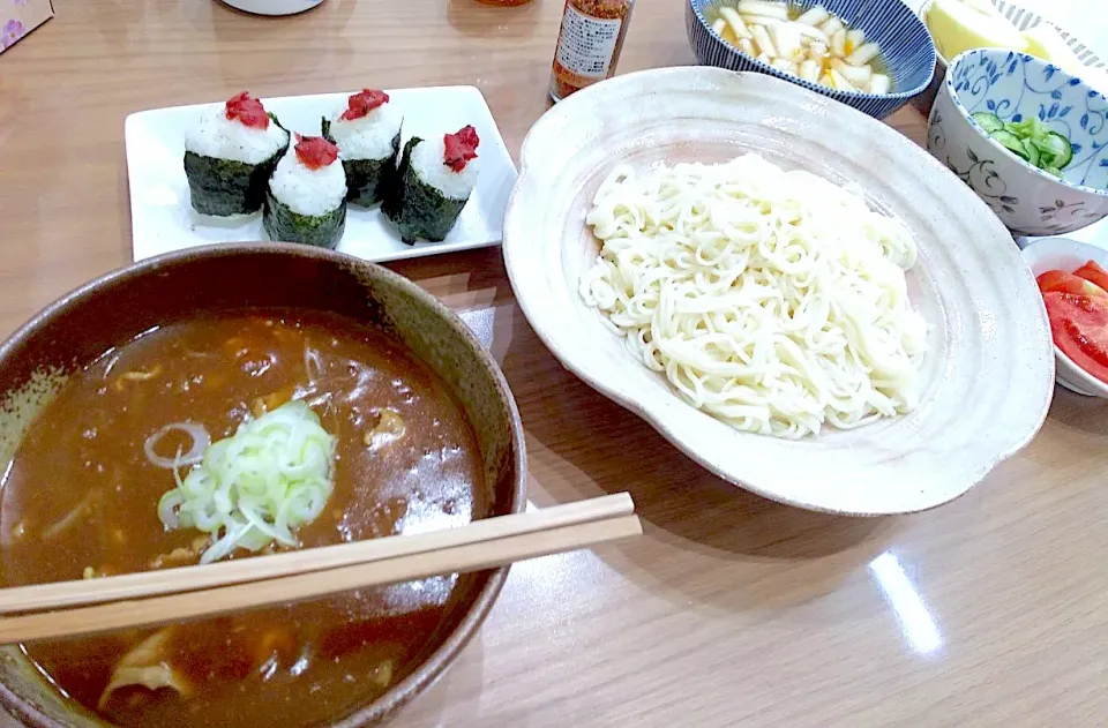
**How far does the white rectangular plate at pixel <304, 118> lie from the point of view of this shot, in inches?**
approx. 20.0 inches

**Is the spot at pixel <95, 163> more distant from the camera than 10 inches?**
yes

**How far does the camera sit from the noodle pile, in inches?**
approx. 19.0 inches

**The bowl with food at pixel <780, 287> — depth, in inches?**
approx. 19.2 inches

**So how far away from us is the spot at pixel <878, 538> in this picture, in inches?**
approx. 17.2 inches

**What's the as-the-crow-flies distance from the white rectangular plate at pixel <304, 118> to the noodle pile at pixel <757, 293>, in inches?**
approx. 9.3 inches

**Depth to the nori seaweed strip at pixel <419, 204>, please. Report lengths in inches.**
approx. 18.2 inches

